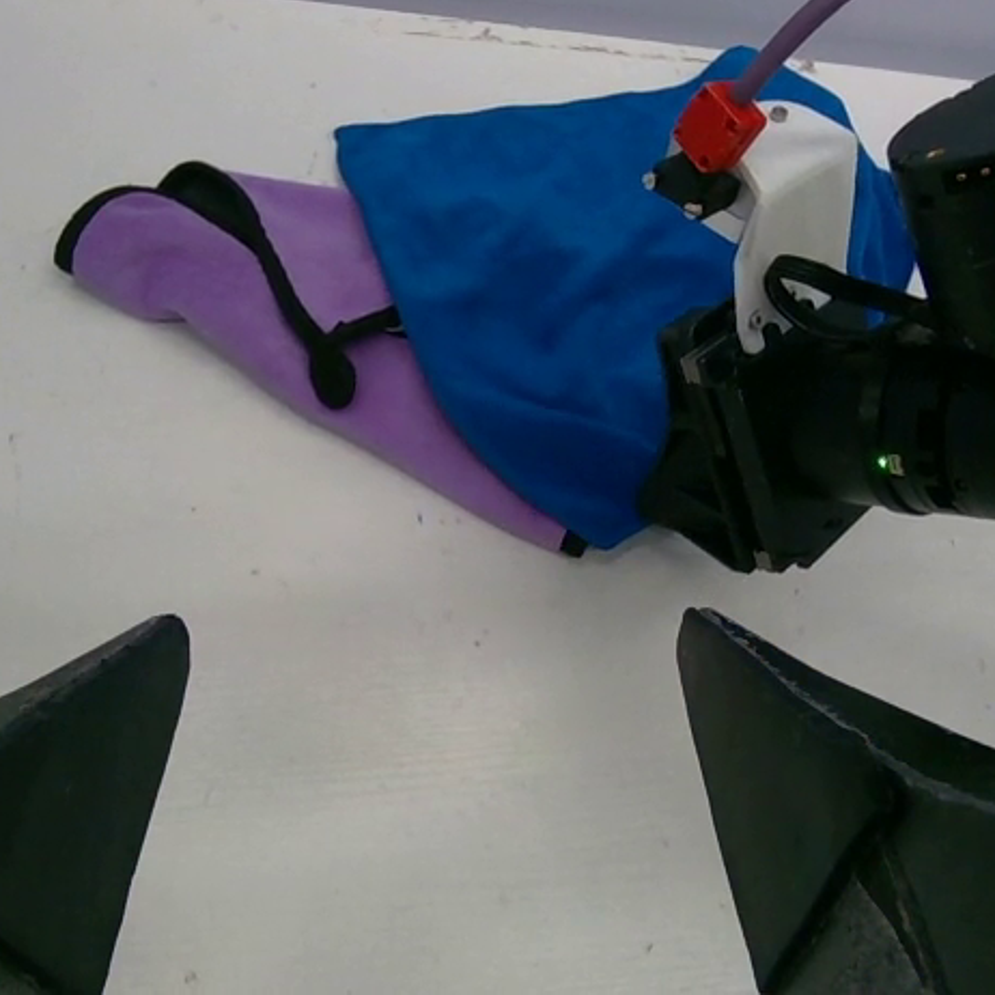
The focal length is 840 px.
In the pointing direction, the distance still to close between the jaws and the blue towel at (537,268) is 29.8 centimetres.
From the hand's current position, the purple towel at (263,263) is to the left.
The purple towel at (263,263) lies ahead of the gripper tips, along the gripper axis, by 27.2 centimetres.
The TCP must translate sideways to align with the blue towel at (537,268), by 4.0 centimetres to the right.
